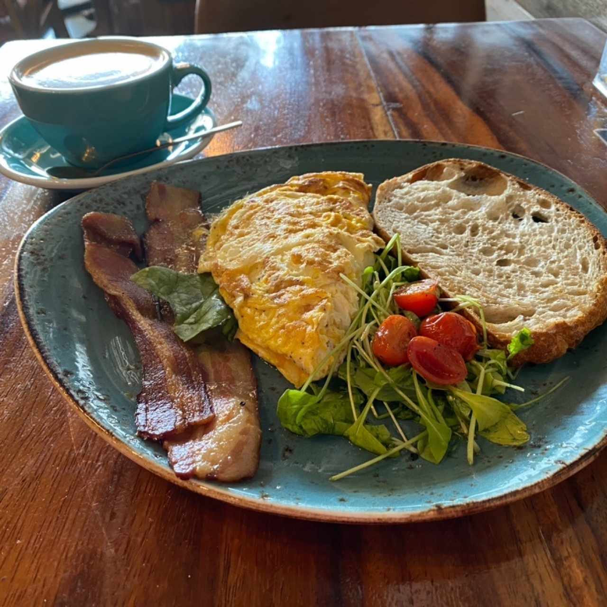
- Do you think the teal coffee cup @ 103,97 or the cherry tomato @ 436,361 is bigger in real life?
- the teal coffee cup
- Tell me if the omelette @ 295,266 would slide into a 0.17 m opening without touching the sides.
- yep
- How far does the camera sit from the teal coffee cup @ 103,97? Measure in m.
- 0.471 m
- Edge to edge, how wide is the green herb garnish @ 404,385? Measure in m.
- 0.099 m
